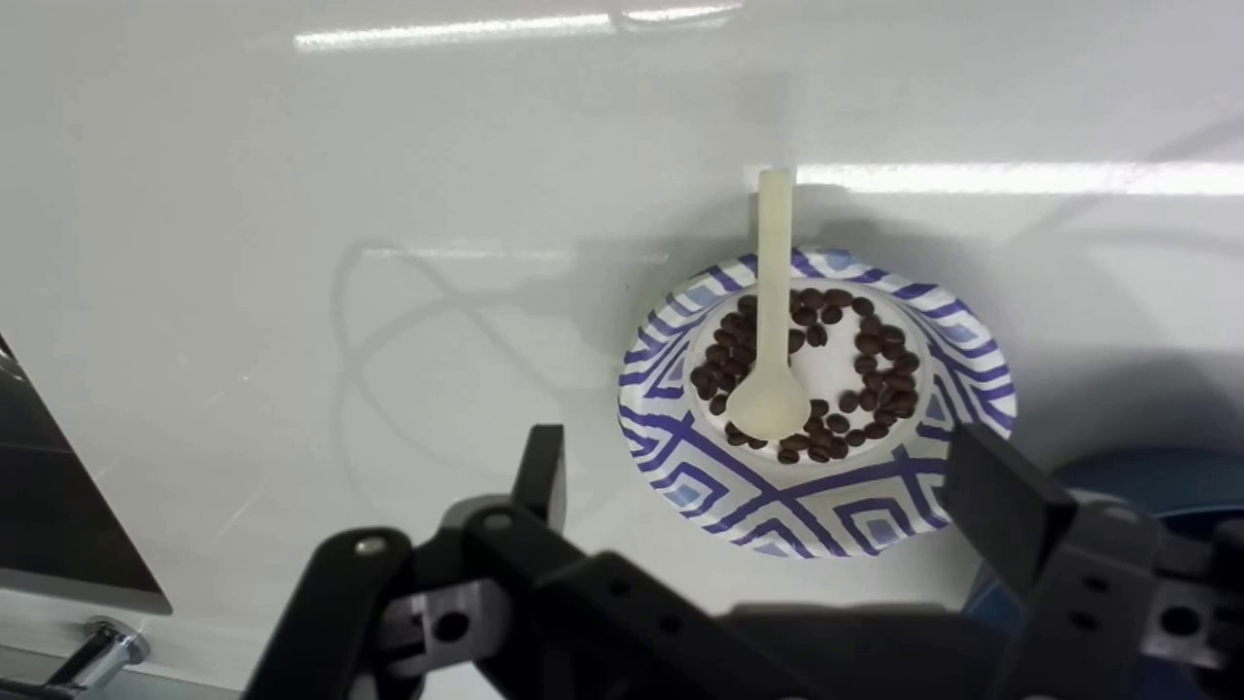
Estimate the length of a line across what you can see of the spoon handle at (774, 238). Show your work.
True size ≈ 7.3 cm
Edges: (773, 363), (775, 170)
Size in pixels = √((775 - 773)² + (363 - 170)²) = 193 px
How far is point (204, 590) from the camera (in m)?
0.519
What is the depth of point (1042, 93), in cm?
23.1
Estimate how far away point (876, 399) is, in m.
0.304
